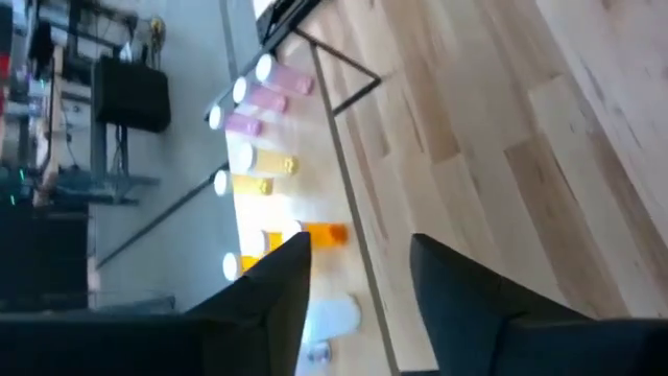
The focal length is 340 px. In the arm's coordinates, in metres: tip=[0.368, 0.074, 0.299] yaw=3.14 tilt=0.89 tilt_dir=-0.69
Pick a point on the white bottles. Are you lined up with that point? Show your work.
White bottles: pixel (333, 312)
Spot straight below the gripper: (568, 247)
Error right in the picture ≈ -0.175 m
Error up in the picture ≈ -0.062 m
Picture right, in the arm's axes = (cos(yaw), sin(yaw)) = (cos(3.14), sin(3.14)) = (-1.000, 0.002)
Picture up, in the arm's axes = (-sin(yaw), cos(yaw)) = (-0.002, -1.000)
Move = error right × picture right + error up × picture up = -0.175 × (-1.000, 0.002) + (-0.062) × (-0.002, -1.000) = (0.175, 0.062) m
Target = tip + move = (0.368, 0.074) + (0.175, 0.062) = (0.543, 0.136) m
Length of the move = √(0.175² + 0.062²) = 0.186 m
Lined up (within 0.02 m)? 0.186 ≥ 0.02, so no
